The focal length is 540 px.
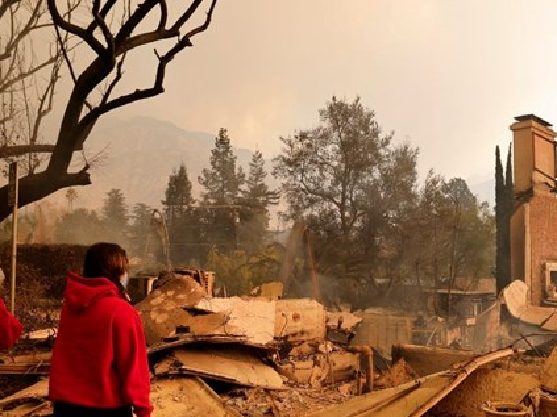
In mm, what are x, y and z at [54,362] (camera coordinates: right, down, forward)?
(-1196, 838, 2929)

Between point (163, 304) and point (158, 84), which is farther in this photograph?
point (158, 84)

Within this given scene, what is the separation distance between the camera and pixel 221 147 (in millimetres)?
58098

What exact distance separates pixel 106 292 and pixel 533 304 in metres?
16.1

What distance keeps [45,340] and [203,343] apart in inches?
112

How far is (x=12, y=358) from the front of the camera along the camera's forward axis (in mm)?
7894

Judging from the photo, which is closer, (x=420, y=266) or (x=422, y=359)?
(x=422, y=359)

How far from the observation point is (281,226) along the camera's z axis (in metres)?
36.7

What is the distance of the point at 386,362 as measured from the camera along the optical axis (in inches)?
505

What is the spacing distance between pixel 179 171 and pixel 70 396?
1963 inches

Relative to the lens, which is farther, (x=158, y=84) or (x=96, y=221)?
(x=96, y=221)

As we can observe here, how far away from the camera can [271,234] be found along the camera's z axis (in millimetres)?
43742

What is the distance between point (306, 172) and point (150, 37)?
19936 millimetres

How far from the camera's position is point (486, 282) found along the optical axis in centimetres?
3777

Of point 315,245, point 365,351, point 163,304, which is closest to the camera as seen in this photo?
point 163,304

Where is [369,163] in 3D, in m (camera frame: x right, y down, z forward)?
(5.51, -2.58, 32.16)

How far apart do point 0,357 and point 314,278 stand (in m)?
18.7

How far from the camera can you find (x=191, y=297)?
9242 mm

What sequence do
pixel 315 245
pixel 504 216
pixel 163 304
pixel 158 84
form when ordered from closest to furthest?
pixel 163 304 < pixel 158 84 < pixel 504 216 < pixel 315 245

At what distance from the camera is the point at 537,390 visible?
20.3ft

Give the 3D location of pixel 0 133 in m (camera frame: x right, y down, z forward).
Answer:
(-8.83, -2.35, 17.77)

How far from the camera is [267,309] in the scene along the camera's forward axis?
416 inches

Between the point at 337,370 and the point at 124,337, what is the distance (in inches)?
342
